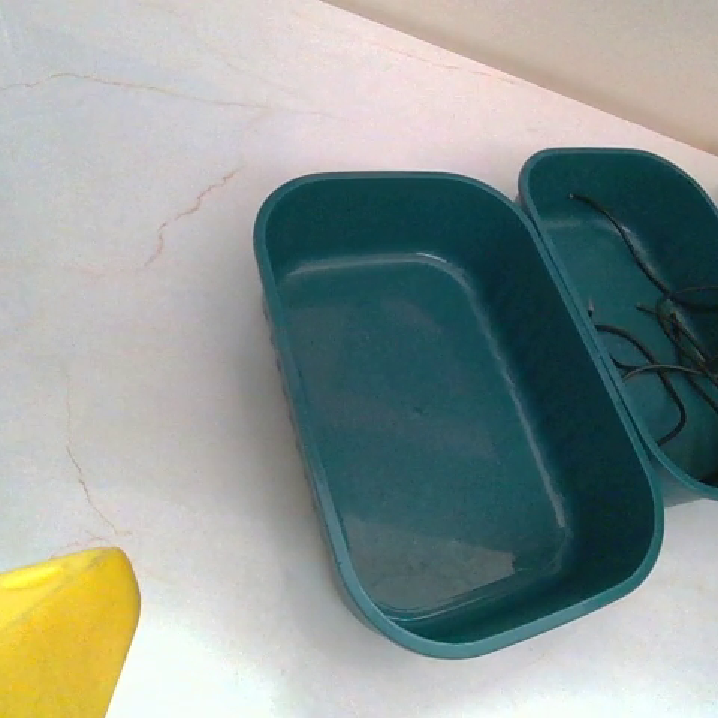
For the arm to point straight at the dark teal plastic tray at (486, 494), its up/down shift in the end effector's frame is 13.5 cm down.
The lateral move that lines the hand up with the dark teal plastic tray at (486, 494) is 3.4 cm right.
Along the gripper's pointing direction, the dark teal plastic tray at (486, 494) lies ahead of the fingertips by 19.0 cm.
